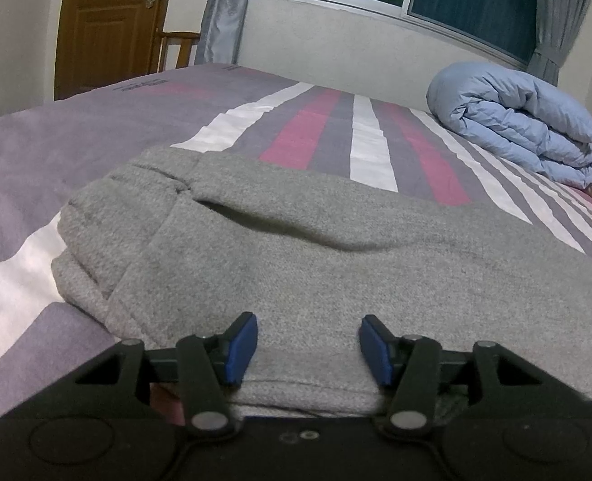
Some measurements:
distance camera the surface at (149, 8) 134 cm.
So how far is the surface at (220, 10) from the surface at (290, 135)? 131 cm.
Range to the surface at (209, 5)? 129 cm.
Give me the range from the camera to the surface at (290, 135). 44 cm.
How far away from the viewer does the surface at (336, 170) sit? 35 cm.
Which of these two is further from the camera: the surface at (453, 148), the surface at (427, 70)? The surface at (427, 70).
